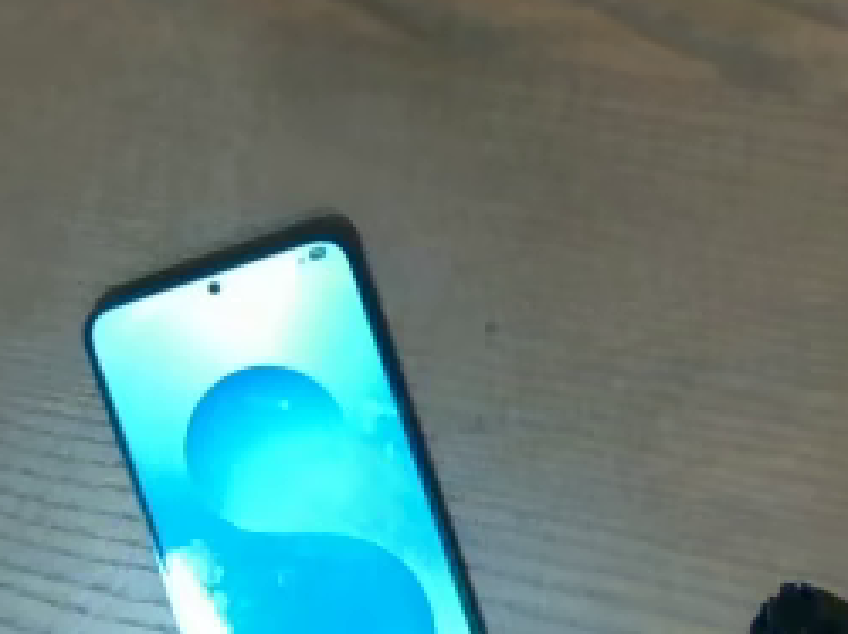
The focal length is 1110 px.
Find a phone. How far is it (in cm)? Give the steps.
Position in the image: (256, 398)
Opposite edges: (168, 585), (439, 498)
Size in pixels = √((439 − 168)² + (585 − 498)²) = 285 px
Real size ≈ 7.6 cm
Distance from the camera = focal length × real size ÷ size in pixels = 1110 × 7.6 ÷ 285 = 29.6 cm
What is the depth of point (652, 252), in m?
0.293
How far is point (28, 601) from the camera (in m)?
0.303
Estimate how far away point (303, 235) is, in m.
0.296
